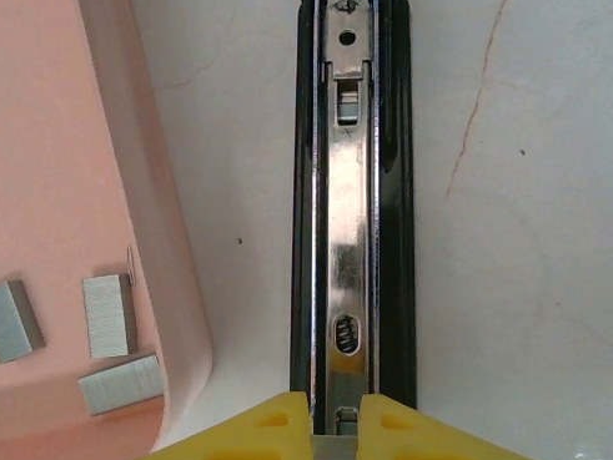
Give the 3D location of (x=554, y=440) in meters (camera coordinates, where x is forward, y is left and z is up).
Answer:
(0.130, -0.069, -0.059)

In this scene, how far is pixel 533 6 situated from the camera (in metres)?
0.136

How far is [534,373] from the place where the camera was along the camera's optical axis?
0.432 feet

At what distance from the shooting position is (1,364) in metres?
0.161

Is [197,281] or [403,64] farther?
[197,281]

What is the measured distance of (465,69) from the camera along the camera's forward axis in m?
0.139

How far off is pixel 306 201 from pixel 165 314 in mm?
42

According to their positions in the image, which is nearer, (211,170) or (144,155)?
(144,155)

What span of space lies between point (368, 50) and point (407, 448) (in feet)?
0.285

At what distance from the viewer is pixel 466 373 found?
13.5cm

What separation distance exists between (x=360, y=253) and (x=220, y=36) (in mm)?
86

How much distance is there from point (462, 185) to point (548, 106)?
0.032m

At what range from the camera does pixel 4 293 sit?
156 millimetres

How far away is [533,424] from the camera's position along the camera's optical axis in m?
0.131

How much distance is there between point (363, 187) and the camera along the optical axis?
113 millimetres

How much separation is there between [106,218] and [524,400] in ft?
0.444

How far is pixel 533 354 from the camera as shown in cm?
13.2

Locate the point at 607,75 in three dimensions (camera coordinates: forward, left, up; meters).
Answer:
(0.132, -0.083, 0.043)

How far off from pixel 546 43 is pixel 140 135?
0.113 m

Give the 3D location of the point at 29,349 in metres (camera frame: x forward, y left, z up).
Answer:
(0.154, 0.086, -0.037)

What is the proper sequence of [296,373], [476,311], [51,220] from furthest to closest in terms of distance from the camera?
[51,220]
[476,311]
[296,373]

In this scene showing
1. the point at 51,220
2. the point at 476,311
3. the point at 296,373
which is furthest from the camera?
the point at 51,220
